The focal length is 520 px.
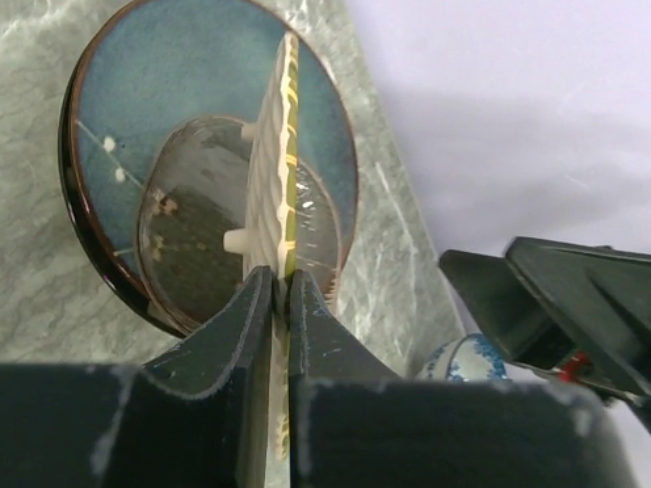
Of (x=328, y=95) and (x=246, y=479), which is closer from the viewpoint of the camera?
(x=246, y=479)

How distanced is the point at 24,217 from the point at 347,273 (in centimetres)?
25.7

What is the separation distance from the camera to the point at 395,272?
1.634ft

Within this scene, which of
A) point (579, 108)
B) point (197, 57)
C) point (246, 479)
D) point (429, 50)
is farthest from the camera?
point (429, 50)

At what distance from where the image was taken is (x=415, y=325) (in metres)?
0.51

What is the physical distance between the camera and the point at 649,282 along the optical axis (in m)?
0.23

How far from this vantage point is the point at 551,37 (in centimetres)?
43.7

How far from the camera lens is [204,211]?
311 millimetres

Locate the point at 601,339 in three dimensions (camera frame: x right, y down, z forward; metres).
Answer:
(0.121, 0.041, 0.229)

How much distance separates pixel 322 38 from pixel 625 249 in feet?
1.12

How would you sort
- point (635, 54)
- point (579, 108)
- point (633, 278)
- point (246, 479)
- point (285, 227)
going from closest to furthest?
point (246, 479), point (285, 227), point (633, 278), point (635, 54), point (579, 108)

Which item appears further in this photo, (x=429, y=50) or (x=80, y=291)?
(x=429, y=50)

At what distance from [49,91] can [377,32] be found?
346 mm

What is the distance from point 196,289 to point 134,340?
0.172 ft

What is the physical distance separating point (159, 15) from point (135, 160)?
86mm

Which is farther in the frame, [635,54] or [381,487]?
[635,54]

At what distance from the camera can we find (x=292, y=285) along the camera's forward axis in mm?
129

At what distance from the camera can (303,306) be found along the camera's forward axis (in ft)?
0.36

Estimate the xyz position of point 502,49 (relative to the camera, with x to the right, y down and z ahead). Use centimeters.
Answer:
(16.0, -17.7, 46.3)

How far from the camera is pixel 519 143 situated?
1.618 ft

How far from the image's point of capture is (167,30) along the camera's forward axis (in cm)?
29.0

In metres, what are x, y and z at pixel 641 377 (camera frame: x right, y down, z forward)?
(0.134, 0.057, 0.225)

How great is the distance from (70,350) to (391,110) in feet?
1.32
